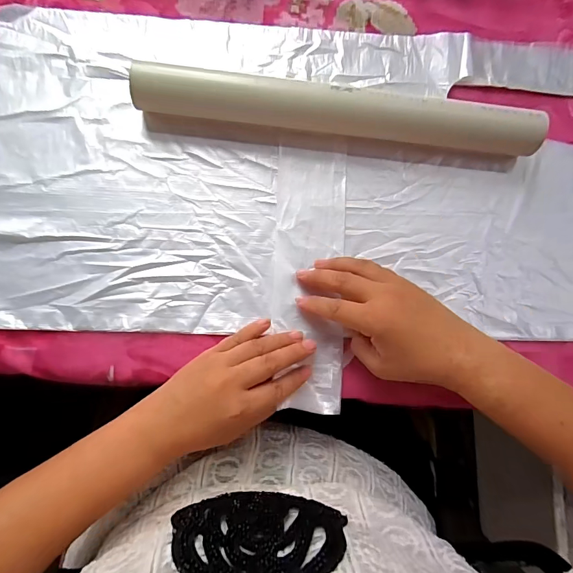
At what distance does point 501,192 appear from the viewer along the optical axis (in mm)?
367

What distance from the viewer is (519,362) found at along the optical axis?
0.905 feet

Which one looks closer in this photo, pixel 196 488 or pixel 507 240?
pixel 196 488

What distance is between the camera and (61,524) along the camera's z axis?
10.03 inches

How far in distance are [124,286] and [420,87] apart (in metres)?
0.332

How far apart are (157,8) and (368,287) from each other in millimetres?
325

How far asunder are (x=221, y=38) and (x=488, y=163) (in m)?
0.278

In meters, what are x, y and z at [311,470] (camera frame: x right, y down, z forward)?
(0.021, 0.155, 0.327)

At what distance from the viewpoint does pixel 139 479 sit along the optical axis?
0.284 metres

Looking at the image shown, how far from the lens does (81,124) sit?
1.133 feet

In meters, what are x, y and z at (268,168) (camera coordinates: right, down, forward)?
(-0.017, -0.108, 0.353)

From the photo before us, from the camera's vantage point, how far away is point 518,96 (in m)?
0.374

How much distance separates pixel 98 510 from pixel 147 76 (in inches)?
12.97

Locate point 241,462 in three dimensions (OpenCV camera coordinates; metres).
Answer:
(-0.038, 0.149, 0.328)

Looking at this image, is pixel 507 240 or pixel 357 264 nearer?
pixel 357 264

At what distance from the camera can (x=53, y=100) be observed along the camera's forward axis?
34.5cm

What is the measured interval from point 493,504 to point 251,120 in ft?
3.199

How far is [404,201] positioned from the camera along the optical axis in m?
0.360

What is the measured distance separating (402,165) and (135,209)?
0.247 meters

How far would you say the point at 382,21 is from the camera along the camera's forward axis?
1.233ft
